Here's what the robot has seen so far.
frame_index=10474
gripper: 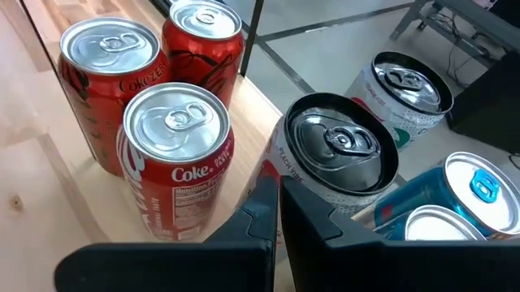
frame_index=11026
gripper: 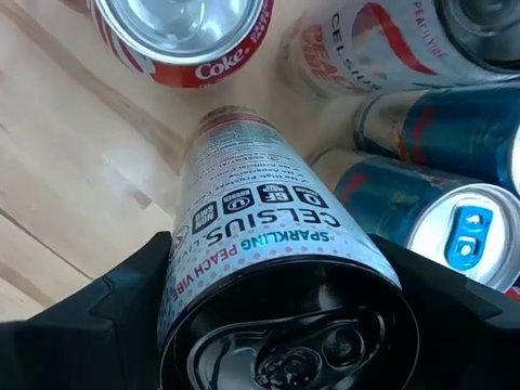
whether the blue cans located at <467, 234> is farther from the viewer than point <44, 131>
No

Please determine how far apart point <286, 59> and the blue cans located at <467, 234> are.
0.147 metres

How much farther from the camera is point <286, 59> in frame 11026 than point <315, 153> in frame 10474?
0.107 metres

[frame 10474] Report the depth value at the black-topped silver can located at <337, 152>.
0.117 metres

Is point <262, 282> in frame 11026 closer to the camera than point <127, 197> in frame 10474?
Yes

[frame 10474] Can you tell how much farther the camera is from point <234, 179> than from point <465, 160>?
0.103 metres

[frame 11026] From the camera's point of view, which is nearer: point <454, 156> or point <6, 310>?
Point <454, 156>

